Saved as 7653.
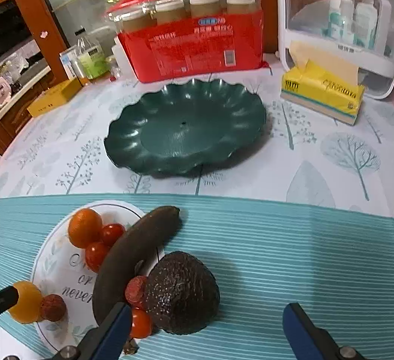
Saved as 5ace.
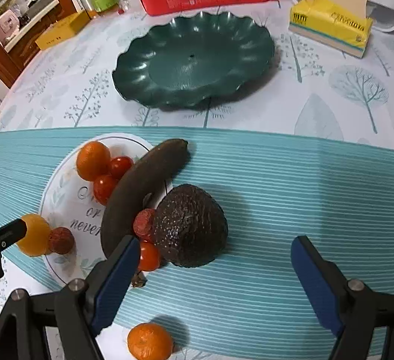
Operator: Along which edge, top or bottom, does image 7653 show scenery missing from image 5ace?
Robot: Top.
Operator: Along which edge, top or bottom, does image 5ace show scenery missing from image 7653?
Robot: Bottom.
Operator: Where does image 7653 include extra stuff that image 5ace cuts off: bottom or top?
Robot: Top.
